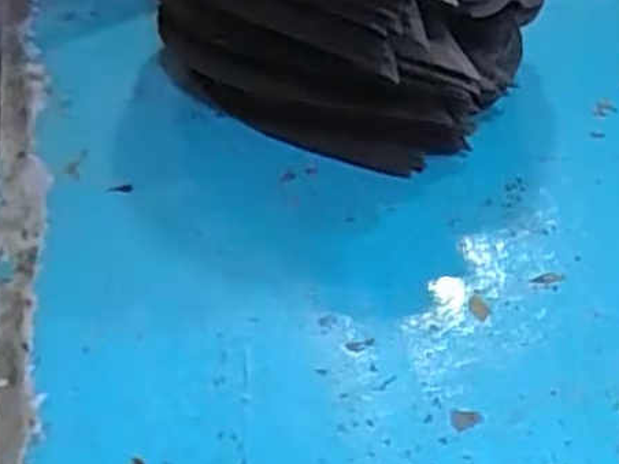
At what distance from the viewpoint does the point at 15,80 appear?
1.592 ft

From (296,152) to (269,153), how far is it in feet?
0.04

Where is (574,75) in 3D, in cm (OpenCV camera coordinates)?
(14.5, -8.6, 45.4)

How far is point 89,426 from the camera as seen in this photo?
1.078 ft

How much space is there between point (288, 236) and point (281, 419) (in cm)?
9.3

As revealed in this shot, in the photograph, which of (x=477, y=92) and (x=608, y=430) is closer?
(x=608, y=430)

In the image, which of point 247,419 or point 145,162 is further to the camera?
point 145,162

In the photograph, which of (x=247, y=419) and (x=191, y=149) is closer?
(x=247, y=419)

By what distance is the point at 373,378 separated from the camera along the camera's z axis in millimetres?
333

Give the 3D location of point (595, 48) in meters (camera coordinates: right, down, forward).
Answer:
(0.164, -0.106, 0.474)

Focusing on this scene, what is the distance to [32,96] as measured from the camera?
469mm

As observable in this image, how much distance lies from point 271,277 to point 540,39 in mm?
223

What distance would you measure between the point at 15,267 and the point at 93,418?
3.48 inches

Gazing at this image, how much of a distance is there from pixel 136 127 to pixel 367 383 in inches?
7.46

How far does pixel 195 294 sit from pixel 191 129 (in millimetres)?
106

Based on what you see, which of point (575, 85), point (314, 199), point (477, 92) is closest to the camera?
point (477, 92)

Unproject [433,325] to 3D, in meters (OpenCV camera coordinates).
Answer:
(0.051, 0.038, 0.348)

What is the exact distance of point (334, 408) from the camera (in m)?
0.32

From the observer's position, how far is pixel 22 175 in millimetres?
422

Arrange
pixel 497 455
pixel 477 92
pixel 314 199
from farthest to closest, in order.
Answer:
1. pixel 314 199
2. pixel 477 92
3. pixel 497 455

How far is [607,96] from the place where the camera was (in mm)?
444

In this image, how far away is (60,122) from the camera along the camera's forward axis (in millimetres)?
455

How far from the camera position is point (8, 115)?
464 millimetres
